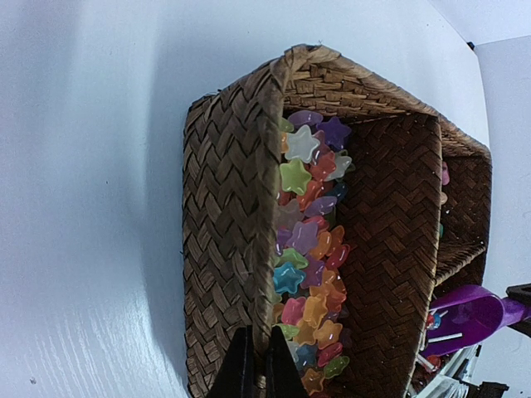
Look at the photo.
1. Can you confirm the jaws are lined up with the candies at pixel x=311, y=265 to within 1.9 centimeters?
no
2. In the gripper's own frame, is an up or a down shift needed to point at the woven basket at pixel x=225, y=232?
up
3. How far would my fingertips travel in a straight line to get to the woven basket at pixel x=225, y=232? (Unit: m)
0.041 meters
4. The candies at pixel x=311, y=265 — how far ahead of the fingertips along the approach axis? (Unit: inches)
2.4 inches
